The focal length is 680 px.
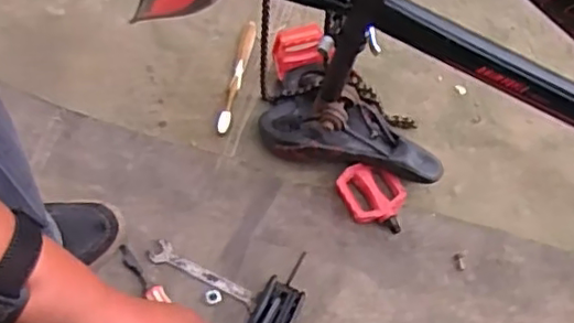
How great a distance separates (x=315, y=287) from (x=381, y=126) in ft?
0.704

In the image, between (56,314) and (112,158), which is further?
(112,158)

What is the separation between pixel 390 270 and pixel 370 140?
161 millimetres

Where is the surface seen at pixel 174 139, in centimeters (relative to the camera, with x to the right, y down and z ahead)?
(-14.5, -2.8, 87.2)

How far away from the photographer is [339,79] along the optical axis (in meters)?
0.758

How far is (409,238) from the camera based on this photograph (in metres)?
0.828

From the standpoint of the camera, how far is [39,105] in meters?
0.878

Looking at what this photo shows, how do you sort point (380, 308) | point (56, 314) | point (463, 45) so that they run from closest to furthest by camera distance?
1. point (56, 314)
2. point (463, 45)
3. point (380, 308)

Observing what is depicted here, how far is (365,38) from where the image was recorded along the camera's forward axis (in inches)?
26.21

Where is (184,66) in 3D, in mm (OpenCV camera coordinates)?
(-138, -127, 912)

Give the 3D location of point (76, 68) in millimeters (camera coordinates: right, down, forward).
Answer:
(-282, -124, 906)

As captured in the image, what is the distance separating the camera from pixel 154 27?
93.7cm

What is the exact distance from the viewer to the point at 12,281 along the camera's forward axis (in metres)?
0.400

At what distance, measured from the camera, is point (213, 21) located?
958 millimetres

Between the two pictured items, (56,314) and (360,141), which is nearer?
(56,314)

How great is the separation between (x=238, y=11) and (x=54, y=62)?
0.936 ft

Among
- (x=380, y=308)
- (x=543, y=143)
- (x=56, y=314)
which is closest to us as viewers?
(x=56, y=314)

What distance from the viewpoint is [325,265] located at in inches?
32.56

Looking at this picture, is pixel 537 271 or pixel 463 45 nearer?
pixel 463 45

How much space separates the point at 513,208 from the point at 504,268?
7.9 cm

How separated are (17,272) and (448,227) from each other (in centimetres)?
56.5

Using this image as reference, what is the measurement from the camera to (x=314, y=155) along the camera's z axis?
32.78 inches

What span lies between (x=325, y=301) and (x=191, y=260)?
16.8 cm
